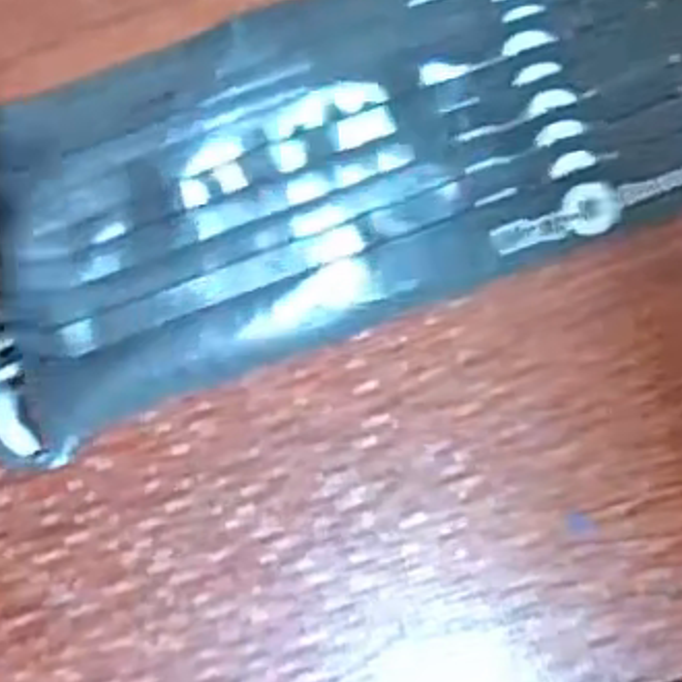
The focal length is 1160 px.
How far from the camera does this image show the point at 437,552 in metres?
0.301

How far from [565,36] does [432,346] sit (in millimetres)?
85

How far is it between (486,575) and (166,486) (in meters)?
0.083

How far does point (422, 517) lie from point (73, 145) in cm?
13.0

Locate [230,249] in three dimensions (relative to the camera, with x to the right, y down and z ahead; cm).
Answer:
(-2.8, -2.4, 29.9)

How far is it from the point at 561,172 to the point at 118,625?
0.511 feet

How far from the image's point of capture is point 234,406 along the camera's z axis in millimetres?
299

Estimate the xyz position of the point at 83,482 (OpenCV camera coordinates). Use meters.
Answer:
(-0.064, 0.034, 0.306)

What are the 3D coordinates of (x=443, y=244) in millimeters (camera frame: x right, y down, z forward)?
(26, -24, 290)

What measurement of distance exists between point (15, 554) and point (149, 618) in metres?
0.039

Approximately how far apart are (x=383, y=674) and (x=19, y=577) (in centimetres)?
9.4

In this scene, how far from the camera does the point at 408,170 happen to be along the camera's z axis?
0.953 ft

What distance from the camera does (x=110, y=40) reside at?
0.996 ft

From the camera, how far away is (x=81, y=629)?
0.307m

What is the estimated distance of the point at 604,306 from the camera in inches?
11.15

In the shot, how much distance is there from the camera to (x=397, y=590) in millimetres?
300

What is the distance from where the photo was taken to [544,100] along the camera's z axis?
0.277 meters

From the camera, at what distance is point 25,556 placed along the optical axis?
0.310 m

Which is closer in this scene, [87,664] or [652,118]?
[652,118]
